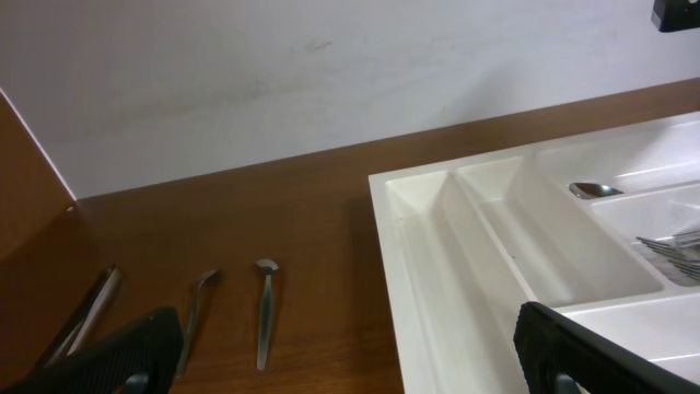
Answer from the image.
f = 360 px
The distance between the lens and point [21, 349] is 0.356 metres.
A string stretched from point [382, 203] to point [533, 38] would measure 0.393 metres.
Seen from the camera, of point [382, 203] and point [533, 38] the further one is point [533, 38].
